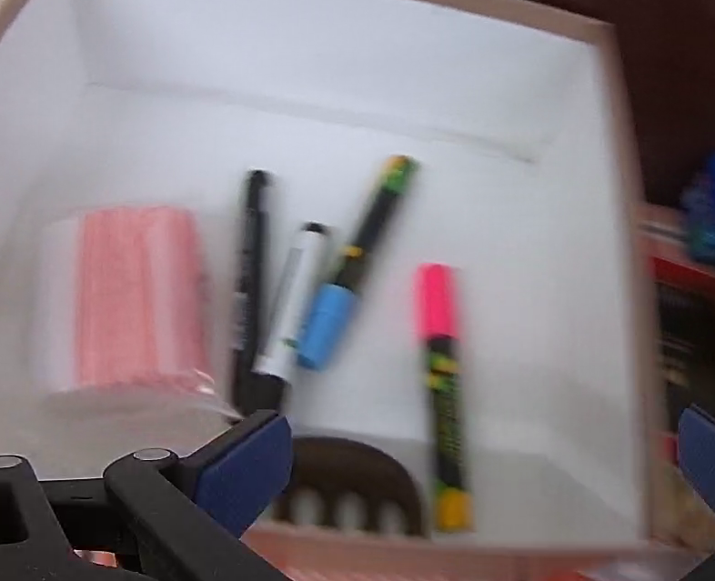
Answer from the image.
Range to the surface at x=714, y=280?
=> 37.5 centimeters or so.
Give the pixel coordinates of the white marker.
=> x=296, y=310
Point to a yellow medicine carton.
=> I can't find the yellow medicine carton in this picture.
What's the 3D distance the black pen at x=253, y=274 to the surface at x=686, y=520?
=> I'd say 25.1 centimeters.
Tell me the distance from the viewpoint to the pink-capped marker.
=> Estimated at 33.1 centimeters.
What's the camera depth reading for the surface at x=664, y=215?
=> I'd say 42.5 centimeters.
camera to the brown comb distance pls
=> Approximately 30.6 centimeters.
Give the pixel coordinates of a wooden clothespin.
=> I don't see the wooden clothespin anywhere in the frame.
